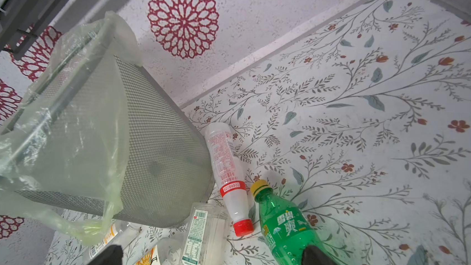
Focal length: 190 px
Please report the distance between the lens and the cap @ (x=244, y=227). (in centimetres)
28.6 cm
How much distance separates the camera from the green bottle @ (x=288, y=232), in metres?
0.223 m
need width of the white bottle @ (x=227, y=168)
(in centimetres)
5.0 cm
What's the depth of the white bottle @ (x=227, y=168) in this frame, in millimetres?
325 mm
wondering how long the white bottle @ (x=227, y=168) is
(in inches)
8.0 in
